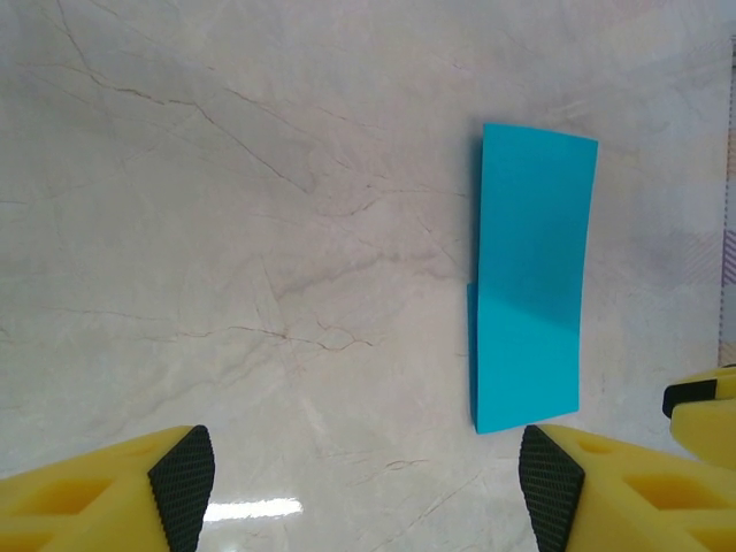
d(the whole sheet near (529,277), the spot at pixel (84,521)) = 30 cm
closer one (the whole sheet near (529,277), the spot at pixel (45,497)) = the spot at pixel (45,497)
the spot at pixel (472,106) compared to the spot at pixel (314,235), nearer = the spot at pixel (314,235)
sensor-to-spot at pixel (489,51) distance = 30 cm
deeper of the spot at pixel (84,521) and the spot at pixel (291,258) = the spot at pixel (291,258)
